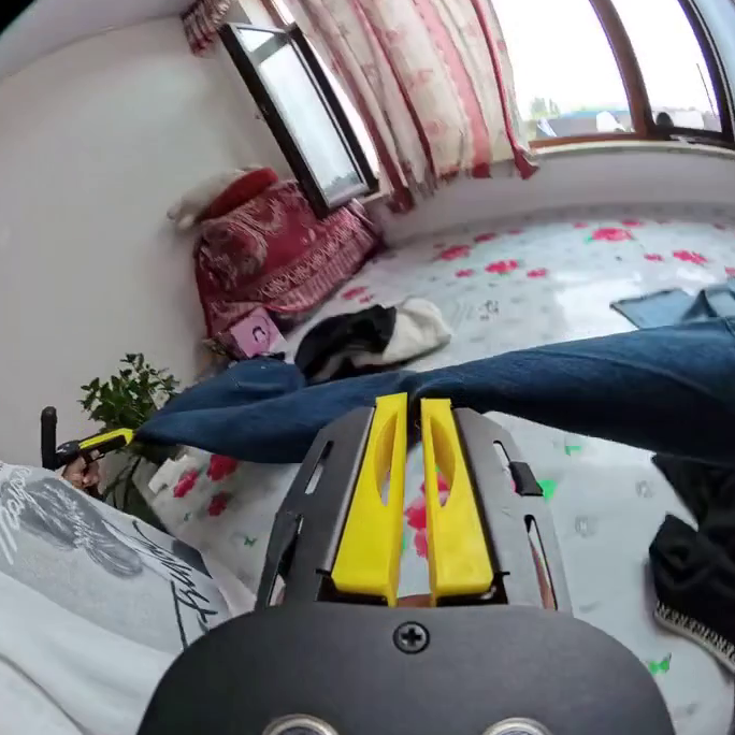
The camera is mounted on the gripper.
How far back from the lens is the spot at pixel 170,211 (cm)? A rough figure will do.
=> 126
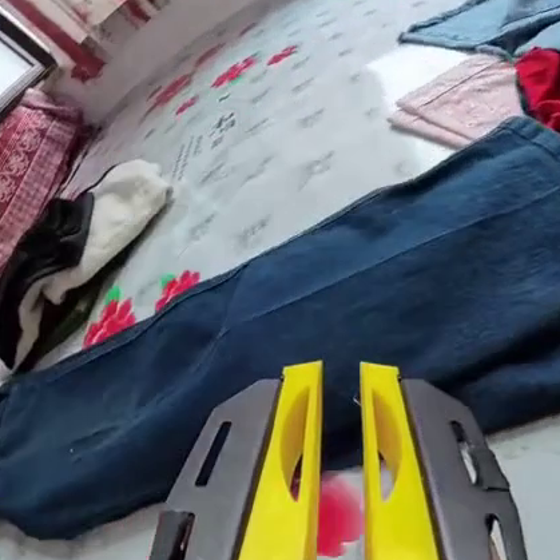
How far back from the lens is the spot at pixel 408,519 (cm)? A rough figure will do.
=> 6
